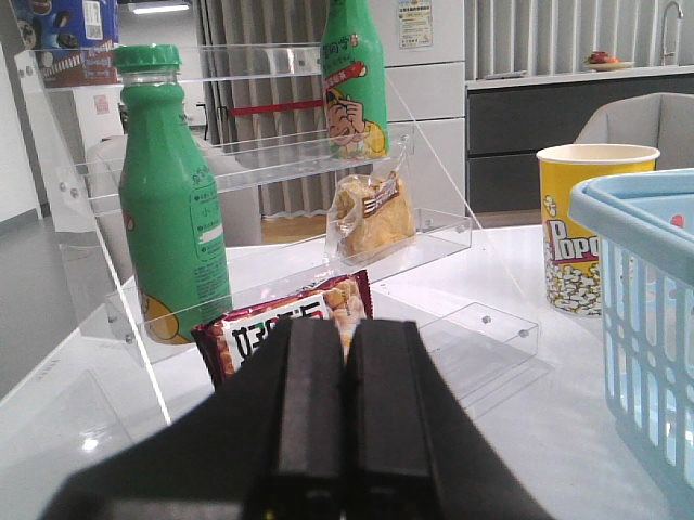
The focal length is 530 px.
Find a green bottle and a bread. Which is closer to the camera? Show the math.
Green bottle: at (168, 207), depth ≈ 35.5 cm
Bread: at (369, 212), depth ≈ 47.9 cm
Compare the depths: 35.5 < 47.9
Answer: green bottle
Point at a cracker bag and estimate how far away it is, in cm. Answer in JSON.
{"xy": [252, 324], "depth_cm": 35.9}
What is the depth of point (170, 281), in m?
0.37
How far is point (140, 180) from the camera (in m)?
0.35
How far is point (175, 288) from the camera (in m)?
0.37
